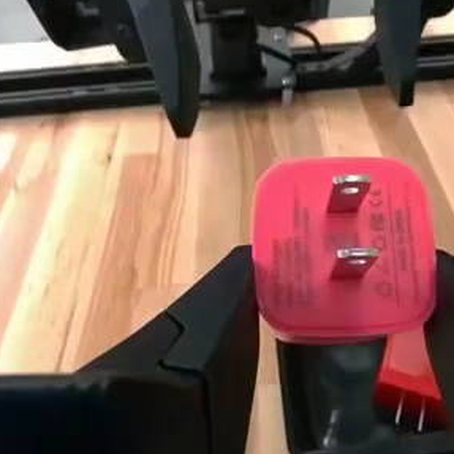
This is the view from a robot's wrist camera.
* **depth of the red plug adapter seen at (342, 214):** 10.4 centimeters
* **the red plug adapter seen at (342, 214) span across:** 3.5 centimeters
